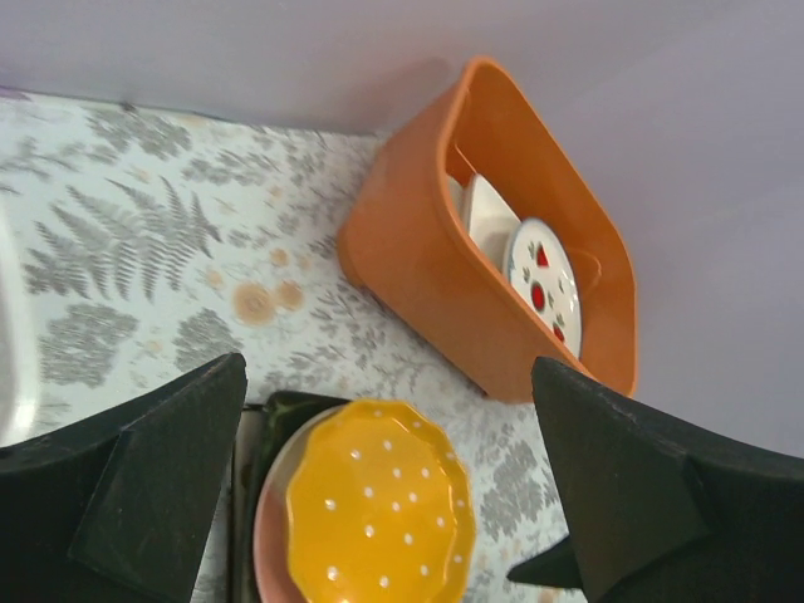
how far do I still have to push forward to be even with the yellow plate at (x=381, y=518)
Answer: 4.4 cm
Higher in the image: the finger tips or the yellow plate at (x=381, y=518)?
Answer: the finger tips
